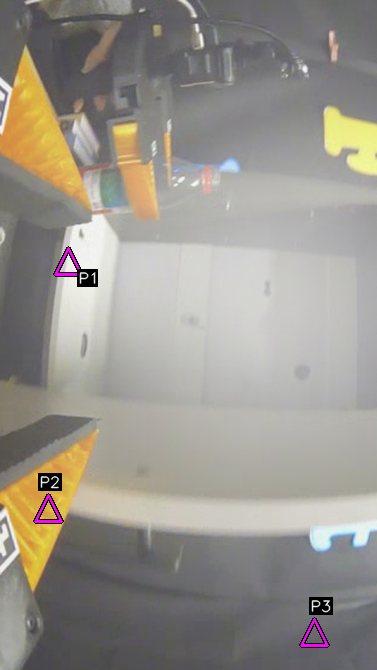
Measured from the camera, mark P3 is 36.2 inches away.
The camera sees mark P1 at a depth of 23.1 inches.
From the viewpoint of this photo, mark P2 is 4.3 inches away.
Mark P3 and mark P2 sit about 52.0 inches from each other.
